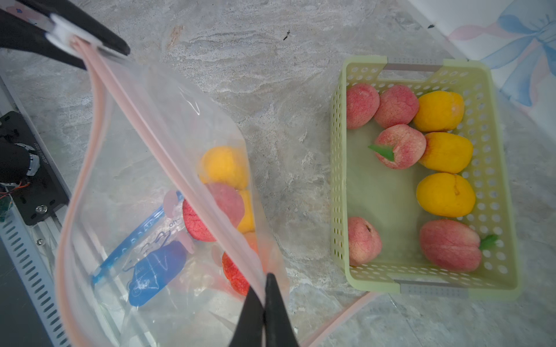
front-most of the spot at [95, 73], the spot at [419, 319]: The spot at [95, 73].
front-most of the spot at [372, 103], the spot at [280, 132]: The spot at [372, 103].
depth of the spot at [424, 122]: 31.3 cm.
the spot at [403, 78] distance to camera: 31.0 cm.
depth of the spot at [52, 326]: 30.4 cm.
